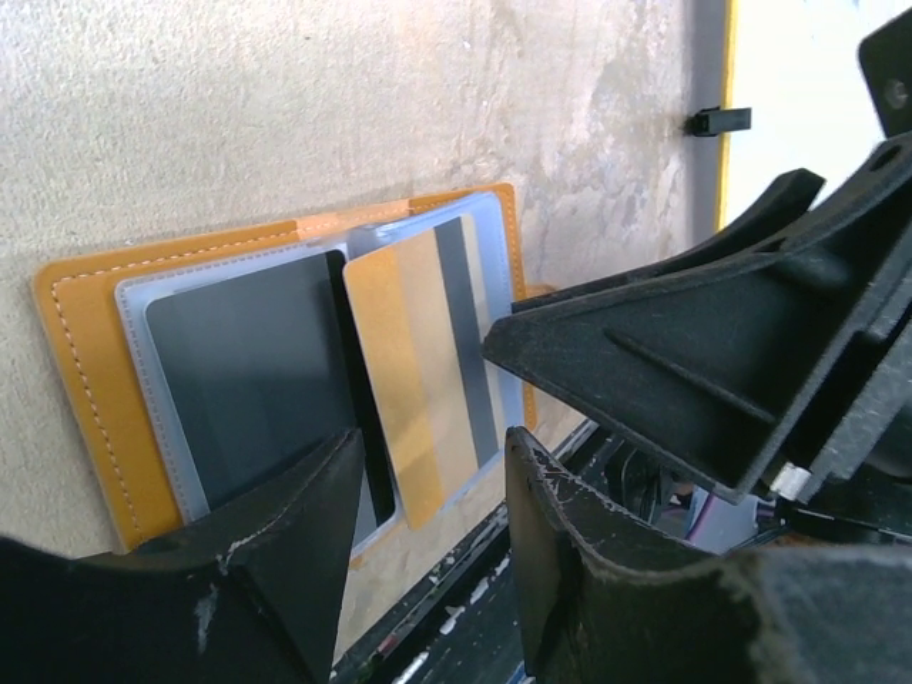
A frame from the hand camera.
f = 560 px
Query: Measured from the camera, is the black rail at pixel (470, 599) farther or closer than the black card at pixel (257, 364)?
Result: farther
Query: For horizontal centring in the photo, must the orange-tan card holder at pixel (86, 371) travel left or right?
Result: right
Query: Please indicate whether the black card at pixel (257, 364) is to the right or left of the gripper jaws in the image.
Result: left
